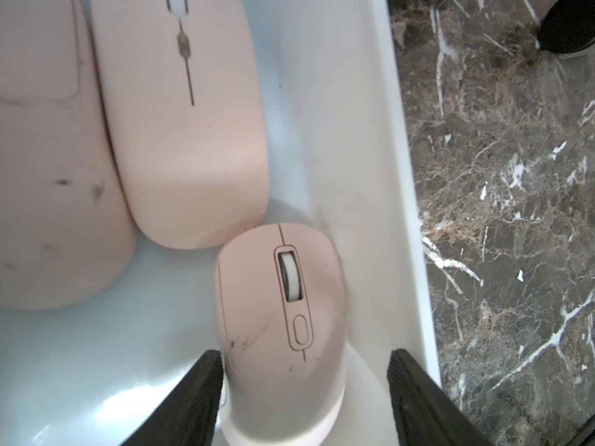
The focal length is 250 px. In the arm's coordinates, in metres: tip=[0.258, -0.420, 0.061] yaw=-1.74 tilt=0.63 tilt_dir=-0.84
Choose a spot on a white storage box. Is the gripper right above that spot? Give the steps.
White storage box: at (385, 155)
Going straight down, the gripper lands at: (303, 364)
Error right in the image ≈ 0.021 m
Error up in the image ≈ 0.072 m
Image right, in the arm's axes = (cos(yaw), sin(yaw)) = (cos(-1.74), sin(-1.74)) = (-0.168, -0.986)
Image up, in the arm's axes = (-sin(yaw), cos(yaw)) = (0.986, -0.168)
Move = error right × image right + error up × image up = 0.021 × (-0.168, -0.986) + 0.072 × (0.986, -0.168) = (0.067, -0.033) m
New position = tip + move = (0.258, -0.420) + (0.067, -0.033) = (0.325, -0.453) m
Length of the move = √(0.067² + (-0.033)²) = 0.075 m
Lined up (within 0.02 m)? 0.075 ≥ 0.02, so no
